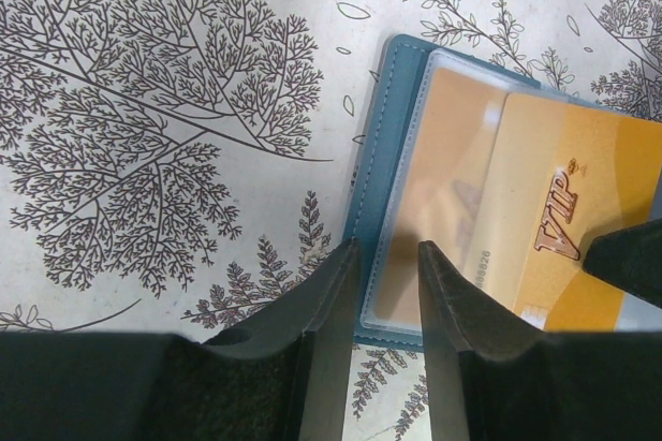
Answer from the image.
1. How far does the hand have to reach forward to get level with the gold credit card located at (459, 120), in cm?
about 3.8 centimeters
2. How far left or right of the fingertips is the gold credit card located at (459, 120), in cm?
2.3 centimeters to the right
